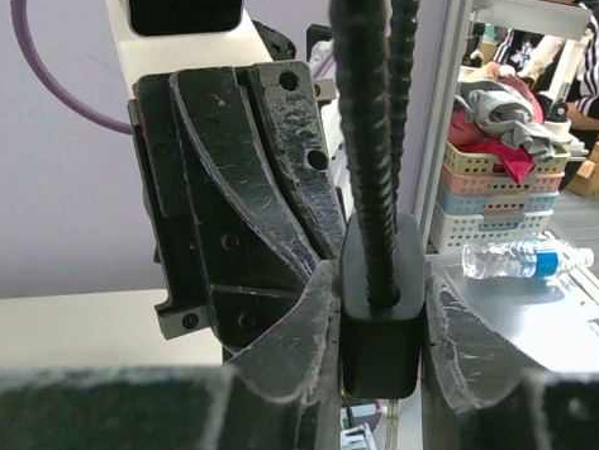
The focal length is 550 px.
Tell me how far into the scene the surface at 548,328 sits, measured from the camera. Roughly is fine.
Approximately 740 mm.
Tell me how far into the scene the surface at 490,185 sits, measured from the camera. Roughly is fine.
Approximately 817 mm.
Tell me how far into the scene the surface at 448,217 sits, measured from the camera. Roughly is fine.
Approximately 836 mm.
